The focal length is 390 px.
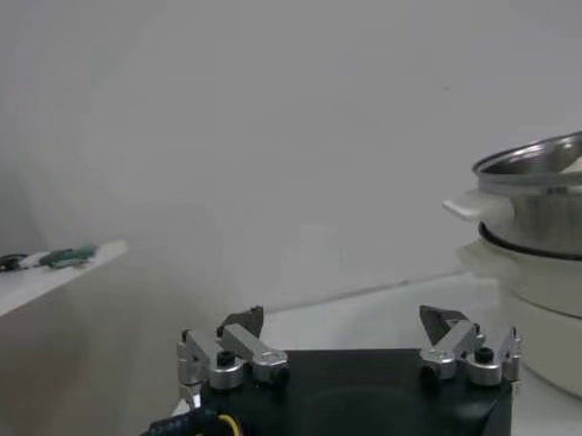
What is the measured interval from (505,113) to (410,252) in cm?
28.9

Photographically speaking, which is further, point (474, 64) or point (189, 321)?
point (189, 321)

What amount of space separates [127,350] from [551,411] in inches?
30.66

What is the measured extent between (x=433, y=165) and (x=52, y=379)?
920 millimetres

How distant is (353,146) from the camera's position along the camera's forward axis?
0.681 m

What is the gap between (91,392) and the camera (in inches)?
34.69

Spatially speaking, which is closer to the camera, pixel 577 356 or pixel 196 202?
pixel 577 356

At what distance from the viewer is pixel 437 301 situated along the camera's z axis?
0.611 m

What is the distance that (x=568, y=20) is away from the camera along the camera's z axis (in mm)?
585

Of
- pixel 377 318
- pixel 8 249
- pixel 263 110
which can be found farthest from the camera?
pixel 8 249

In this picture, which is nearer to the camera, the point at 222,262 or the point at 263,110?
the point at 263,110

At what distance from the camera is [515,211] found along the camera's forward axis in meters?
0.341

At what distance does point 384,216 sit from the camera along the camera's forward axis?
697mm

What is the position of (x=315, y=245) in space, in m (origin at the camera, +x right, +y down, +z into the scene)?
(0.048, 0.052, 0.728)

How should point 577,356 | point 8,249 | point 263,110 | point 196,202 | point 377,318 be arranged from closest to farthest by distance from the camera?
point 577,356, point 377,318, point 263,110, point 196,202, point 8,249

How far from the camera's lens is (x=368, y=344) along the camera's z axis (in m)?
0.547

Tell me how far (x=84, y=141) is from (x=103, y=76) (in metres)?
0.127

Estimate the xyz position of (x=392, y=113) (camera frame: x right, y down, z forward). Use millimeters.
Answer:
(176, -180, 658)

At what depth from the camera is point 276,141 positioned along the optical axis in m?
0.701

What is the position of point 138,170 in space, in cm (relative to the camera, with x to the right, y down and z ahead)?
(-28.6, -9.0, 75.7)

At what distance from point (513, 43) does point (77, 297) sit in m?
0.950

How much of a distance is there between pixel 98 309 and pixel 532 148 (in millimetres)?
842

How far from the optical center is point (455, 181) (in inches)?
26.14
